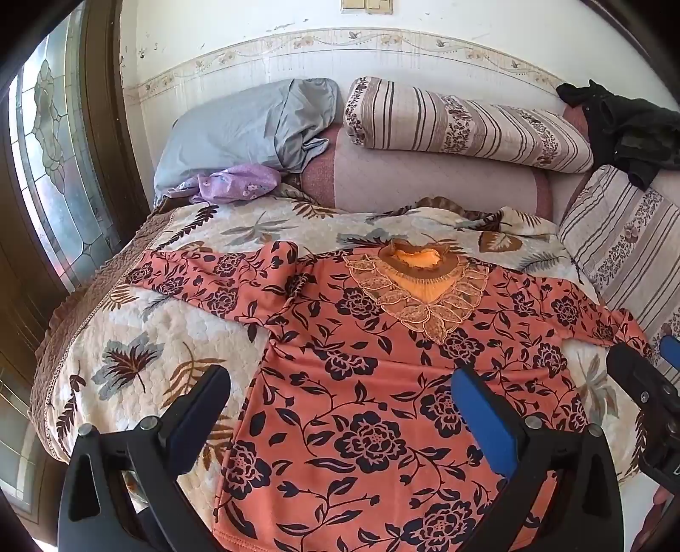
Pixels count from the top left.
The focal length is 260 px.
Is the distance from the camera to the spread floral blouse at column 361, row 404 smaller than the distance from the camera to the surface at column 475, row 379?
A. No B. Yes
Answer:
A
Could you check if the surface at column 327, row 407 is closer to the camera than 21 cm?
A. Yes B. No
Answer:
B
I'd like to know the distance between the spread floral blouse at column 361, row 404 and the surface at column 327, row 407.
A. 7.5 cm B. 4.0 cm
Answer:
B
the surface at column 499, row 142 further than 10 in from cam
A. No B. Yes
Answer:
B
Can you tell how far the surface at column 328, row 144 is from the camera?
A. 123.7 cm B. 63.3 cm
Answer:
B
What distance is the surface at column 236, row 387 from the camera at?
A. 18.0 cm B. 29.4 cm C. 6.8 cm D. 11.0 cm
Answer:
B
